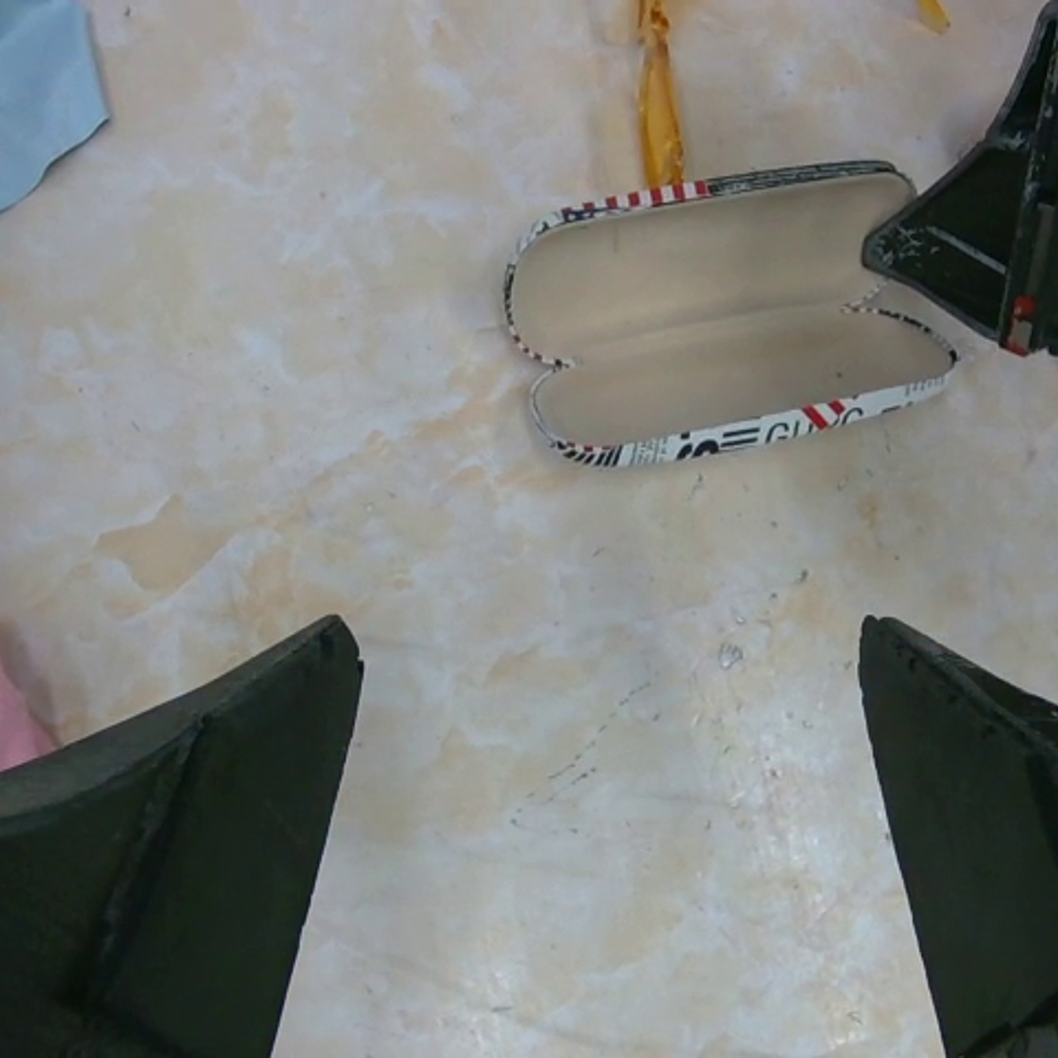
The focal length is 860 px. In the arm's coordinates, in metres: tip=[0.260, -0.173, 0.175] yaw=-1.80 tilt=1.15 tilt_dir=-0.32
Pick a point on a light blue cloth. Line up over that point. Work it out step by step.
Light blue cloth: pixel (27, 89)
Spot straight below the gripper: (523, 707)
Offset right in the picture: about -0.187 m
Offset up in the picture: about 0.216 m
Picture right, in the arm's axes = (cos(yaw), sin(yaw)) = (cos(-1.80), sin(-1.80)) = (-0.227, -0.974)
Picture up, in the arm's axes = (-sin(yaw), cos(yaw)) = (0.974, -0.227)
Move = offset right * picture right + offset up * picture up = -0.187 * (-0.227, -0.974) + 0.216 * (0.974, -0.227) = (0.253, 0.133) m
Target = tip + move = (0.260, -0.173) + (0.253, 0.133) = (0.513, -0.040) m
Distance to move = sqrt(0.253^2 + 0.133^2) = 0.286 m
Lined up to begin with (within 0.02 m)? 0.286 >= 0.02, so no
